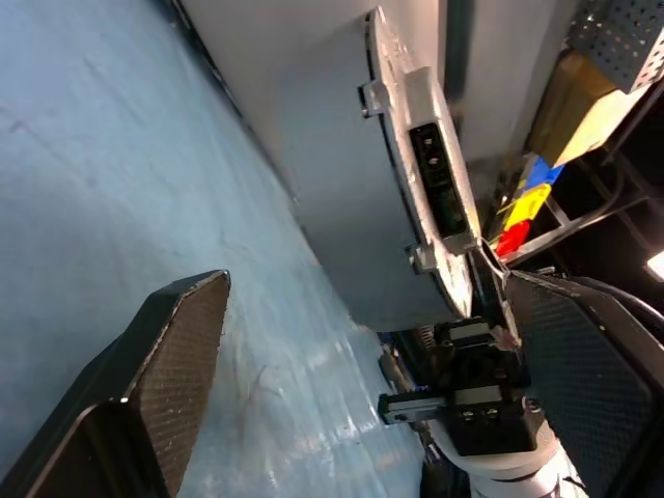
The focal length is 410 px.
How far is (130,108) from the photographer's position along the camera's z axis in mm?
262

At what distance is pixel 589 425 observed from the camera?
7.0cm

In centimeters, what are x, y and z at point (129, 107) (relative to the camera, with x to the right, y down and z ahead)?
(-13.3, -9.6, 26.1)

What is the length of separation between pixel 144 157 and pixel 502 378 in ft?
0.757

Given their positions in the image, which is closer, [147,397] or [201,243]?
[147,397]

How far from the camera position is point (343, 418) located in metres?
0.401

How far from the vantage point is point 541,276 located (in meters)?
0.093

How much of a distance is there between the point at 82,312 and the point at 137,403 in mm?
88

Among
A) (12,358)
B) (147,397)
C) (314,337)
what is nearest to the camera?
(147,397)

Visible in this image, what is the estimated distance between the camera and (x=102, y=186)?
0.184 meters

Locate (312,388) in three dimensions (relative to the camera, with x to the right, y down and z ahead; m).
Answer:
(-0.017, 0.114, 0.346)

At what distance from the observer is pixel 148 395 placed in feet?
0.201

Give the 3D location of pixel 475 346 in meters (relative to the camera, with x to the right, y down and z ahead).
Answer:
(0.062, 0.040, 0.176)

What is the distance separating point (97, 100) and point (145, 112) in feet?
0.222

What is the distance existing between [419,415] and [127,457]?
0.489 ft

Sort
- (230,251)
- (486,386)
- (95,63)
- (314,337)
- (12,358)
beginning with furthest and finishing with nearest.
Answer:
(314,337), (230,251), (95,63), (486,386), (12,358)

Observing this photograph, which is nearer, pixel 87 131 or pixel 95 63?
pixel 87 131

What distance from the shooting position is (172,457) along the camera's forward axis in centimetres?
6.9

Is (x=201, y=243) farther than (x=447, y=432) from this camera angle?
Yes

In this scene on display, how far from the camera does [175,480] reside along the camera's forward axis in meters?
0.070

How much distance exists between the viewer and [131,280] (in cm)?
16.7

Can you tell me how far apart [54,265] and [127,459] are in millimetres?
93

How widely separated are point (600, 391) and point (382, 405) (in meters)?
0.139
